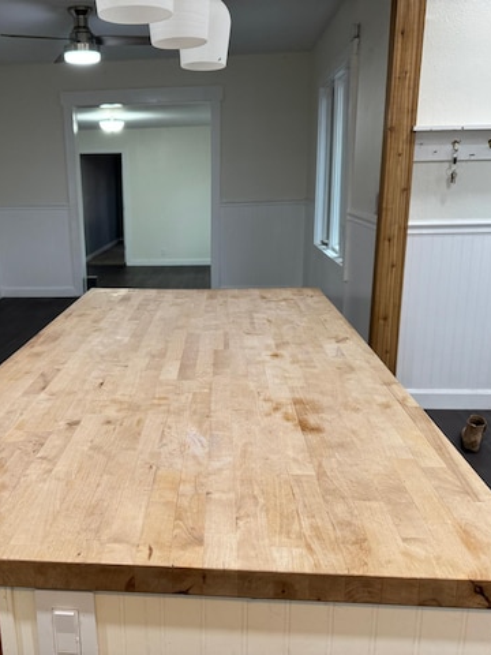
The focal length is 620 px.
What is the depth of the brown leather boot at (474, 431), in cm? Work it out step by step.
Edge pixels: (478, 414), (467, 452)
Real size ≈ 18.1 cm
Size in the image = √((478 - 467)² + (452 - 414)²) = 40 px
Distance = focal length × real size / size in the image = 620 × 18.1 / 40 = 280.6 cm
